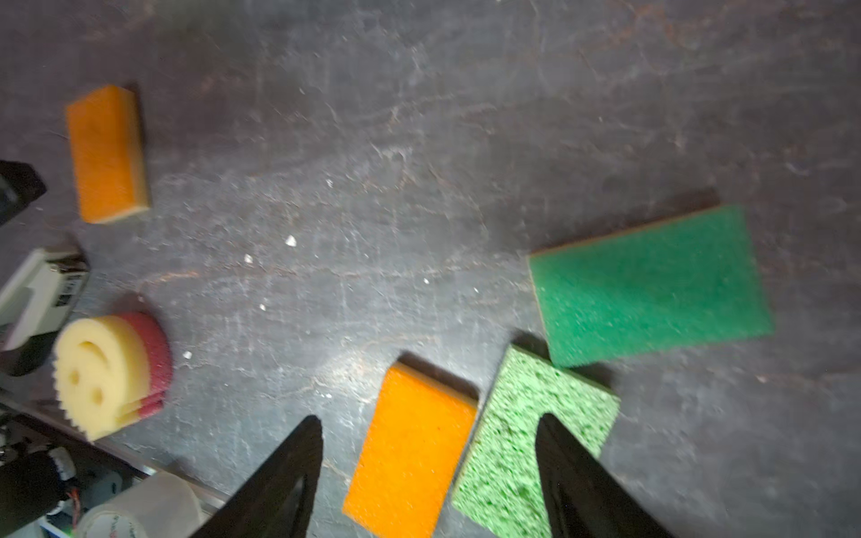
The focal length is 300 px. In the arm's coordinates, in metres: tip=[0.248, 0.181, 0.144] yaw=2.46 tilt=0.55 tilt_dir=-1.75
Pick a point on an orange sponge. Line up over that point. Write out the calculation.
Orange sponge: at (419, 428)
Going straight down, the gripper lands at: (477, 339)
Error right in the picture ≈ -0.038 m
Error up in the picture ≈ -0.059 m
Picture right, in the arm's axes = (cos(yaw), sin(yaw)) = (cos(2.46), sin(2.46)) = (-0.777, 0.630)
Picture up, in the arm's axes = (-sin(yaw), cos(yaw)) = (-0.630, -0.777)
Move = error right · picture right + error up · picture up = -0.038 · (-0.777, 0.630) + (-0.059) · (-0.630, -0.777) = (0.067, 0.022) m
Target = tip + move = (0.248, 0.181) + (0.067, 0.022) = (0.315, 0.203) m
Length of the move = √(0.067² + 0.022²) = 0.071 m
Already lined up (within 0.02 m)? 0.071 ≥ 0.02, so no
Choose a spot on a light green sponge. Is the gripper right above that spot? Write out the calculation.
Light green sponge: at (497, 496)
Going straight down, the gripper lands at: (477, 339)
Error right in the picture ≈ 0.016 m
Error up in the picture ≈ -0.095 m
Picture right, in the arm's axes = (cos(yaw), sin(yaw)) = (cos(2.46), sin(2.46)) = (-0.777, 0.630)
Picture up, in the arm's axes = (-sin(yaw), cos(yaw)) = (-0.630, -0.777)
Move = error right · picture right + error up · picture up = 0.016 · (-0.777, 0.630) + (-0.095) · (-0.630, -0.777) = (0.047, 0.084) m
Target = tip + move = (0.248, 0.181) + (0.047, 0.084) = (0.295, 0.265) m
Length of the move = √(0.047² + 0.084²) = 0.096 m
Lined up (within 0.02 m)? 0.096 ≥ 0.02, so no
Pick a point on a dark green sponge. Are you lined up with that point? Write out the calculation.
Dark green sponge: at (659, 286)
Going straight down, the gripper lands at: (477, 339)
Error right in the picture ≈ 0.109 m
Error up in the picture ≈ 0.041 m
Picture right, in the arm's axes = (cos(yaw), sin(yaw)) = (cos(2.46), sin(2.46)) = (-0.777, 0.630)
Picture up, in the arm's axes = (-sin(yaw), cos(yaw)) = (-0.630, -0.777)
Move = error right · picture right + error up · picture up = 0.109 · (-0.777, 0.630) + 0.041 · (-0.630, -0.777) = (-0.111, 0.037) m
Target = tip + move = (0.248, 0.181) + (-0.111, 0.037) = (0.137, 0.218) m
Length of the move = √((-0.111)² + 0.037²) = 0.117 m
Lined up (within 0.02 m)? 0.117 ≥ 0.02, so no
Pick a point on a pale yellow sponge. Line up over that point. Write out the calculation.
Pale yellow sponge: at (112, 365)
Going straight down, the gripper lands at: (477, 339)
Error right in the picture ≈ -0.316 m
Error up in the picture ≈ -0.035 m
Picture right, in the arm's axes = (cos(yaw), sin(yaw)) = (cos(2.46), sin(2.46)) = (-0.777, 0.630)
Picture up, in the arm's axes = (-sin(yaw), cos(yaw)) = (-0.630, -0.777)
Move = error right · picture right + error up · picture up = -0.316 · (-0.777, 0.630) + (-0.035) · (-0.630, -0.777) = (0.268, -0.172) m
Target = tip + move = (0.248, 0.181) + (0.268, -0.172) = (0.516, 0.009) m
Length of the move = √(0.268² + (-0.172)²) = 0.318 m
Already lined up (within 0.02 m)? 0.318 ≥ 0.02, so no
